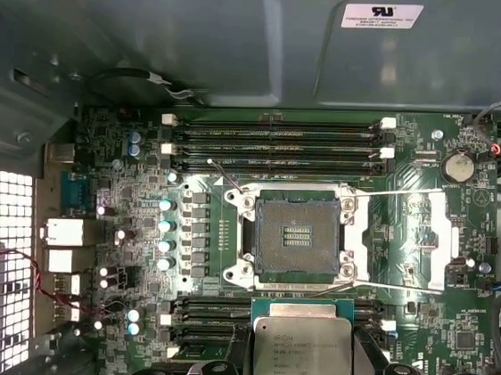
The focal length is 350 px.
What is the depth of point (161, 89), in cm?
22.6
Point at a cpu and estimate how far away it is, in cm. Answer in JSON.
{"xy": [302, 357], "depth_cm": 15.0}
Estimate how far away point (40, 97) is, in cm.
18.1
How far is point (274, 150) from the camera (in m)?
0.25
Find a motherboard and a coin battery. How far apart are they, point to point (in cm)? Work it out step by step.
Motherboard: at (419, 312), depth: about 25.1 cm
Coin battery: at (459, 166), depth: about 24.7 cm
Gap across the image: about 10.7 cm
Depth gap = 25.1 - 24.7 = 0.4 cm
Distance = sqrt(gap across the image^2 + depth gap^2) = sqrt(10.7^2 + 0.4^2) = 10.7 cm
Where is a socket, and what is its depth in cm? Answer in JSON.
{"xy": [296, 233], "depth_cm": 24.9}
